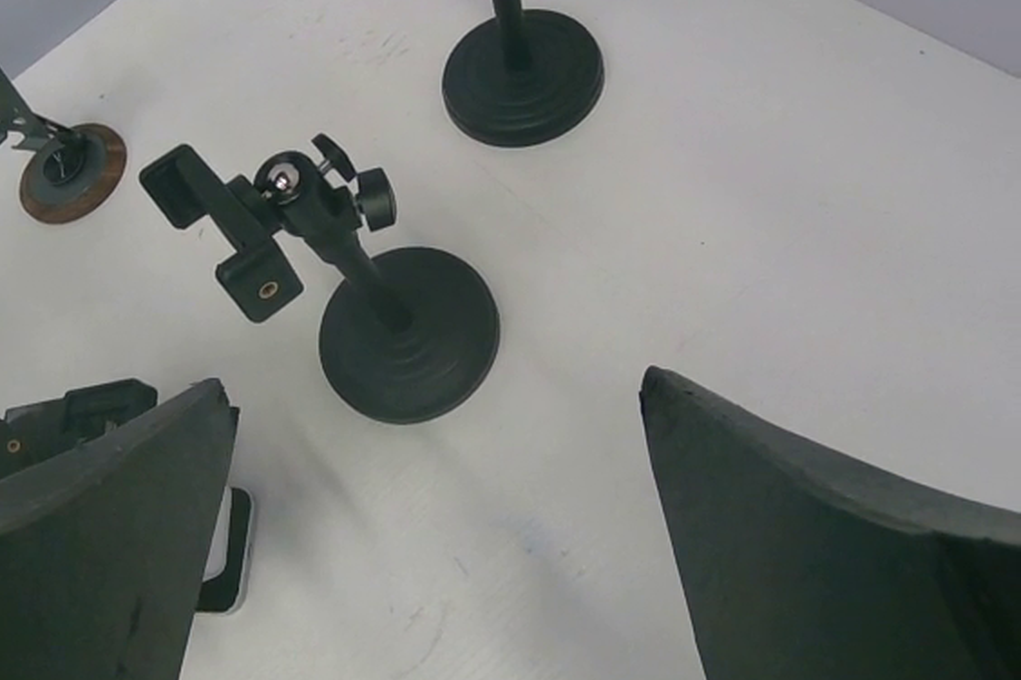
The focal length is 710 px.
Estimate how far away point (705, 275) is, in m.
0.41
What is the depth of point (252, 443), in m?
0.43
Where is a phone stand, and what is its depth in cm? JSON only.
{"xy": [411, 317], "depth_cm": 41.8}
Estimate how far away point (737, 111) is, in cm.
45.1
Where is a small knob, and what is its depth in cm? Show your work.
Location: (375, 190)
Endpoints: (366, 170), (385, 227)
Apparent size = √((385 − 366)² + (227 − 170)²) = 60 px
Real size ≈ 2.5 cm
Depth = focal length × real size ÷ apparent size = 710 × 2.5 ÷ 60 = 29.6 cm
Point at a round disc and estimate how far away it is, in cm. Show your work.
Location: (402, 378)
Endpoints: (345, 401), (474, 271)
Apparent size = √((474 − 345)² + (401 − 271)²) = 183 px
Real size ≈ 11.0 cm
Depth = focal length × real size ÷ apparent size = 710 × 11.0 ÷ 183 = 42.7 cm
